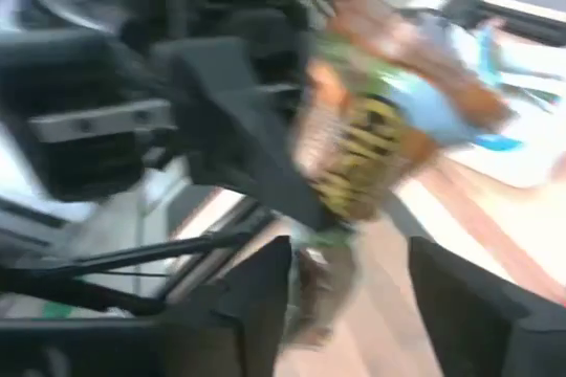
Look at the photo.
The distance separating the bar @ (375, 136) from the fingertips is 4.0 cm.
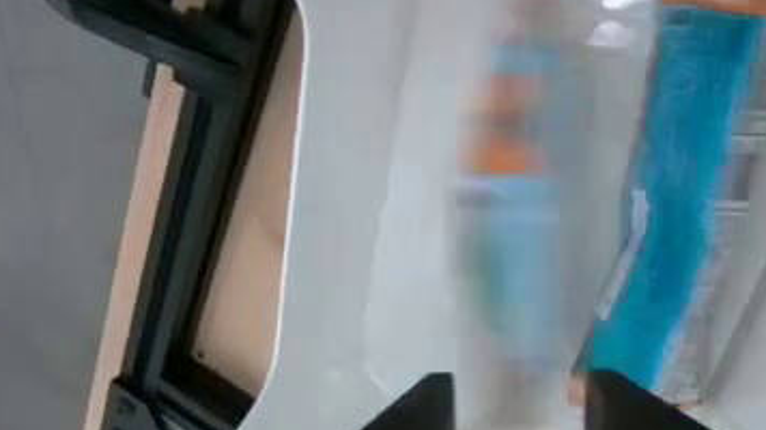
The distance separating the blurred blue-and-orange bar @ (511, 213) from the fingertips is 11.9 cm.
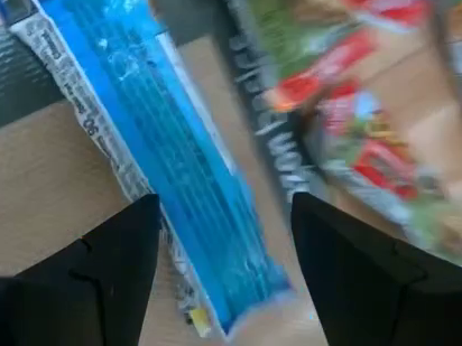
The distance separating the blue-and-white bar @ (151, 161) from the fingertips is 2.8 cm.
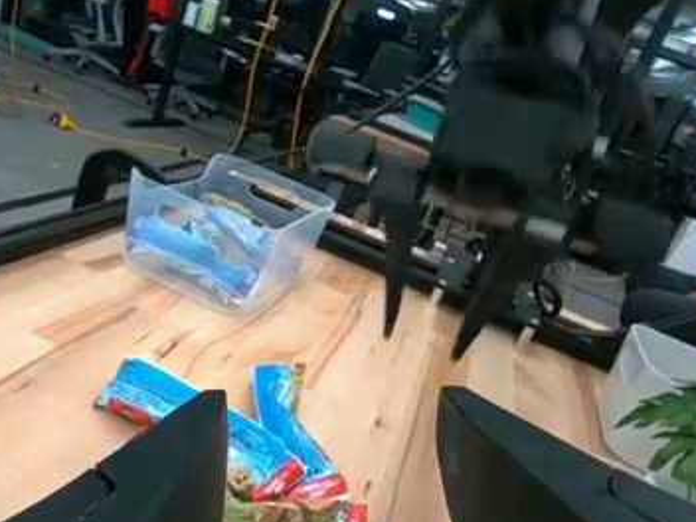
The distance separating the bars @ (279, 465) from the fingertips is 24.1 cm.
